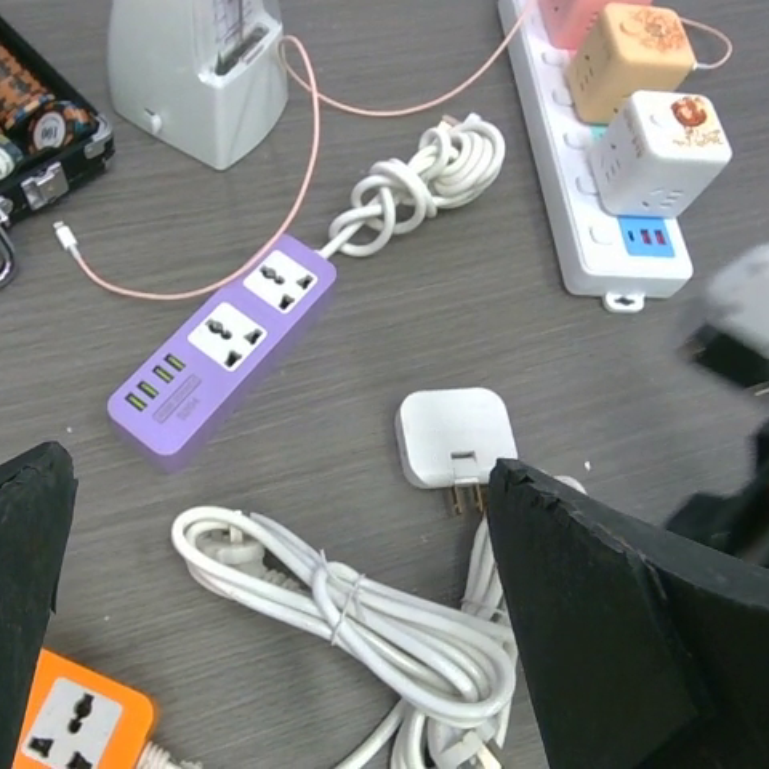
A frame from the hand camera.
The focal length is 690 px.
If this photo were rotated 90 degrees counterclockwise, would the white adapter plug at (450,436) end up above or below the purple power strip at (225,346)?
Above

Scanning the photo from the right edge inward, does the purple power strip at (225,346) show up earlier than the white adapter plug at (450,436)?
No

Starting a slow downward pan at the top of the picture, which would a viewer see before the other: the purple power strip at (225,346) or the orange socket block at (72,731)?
The purple power strip

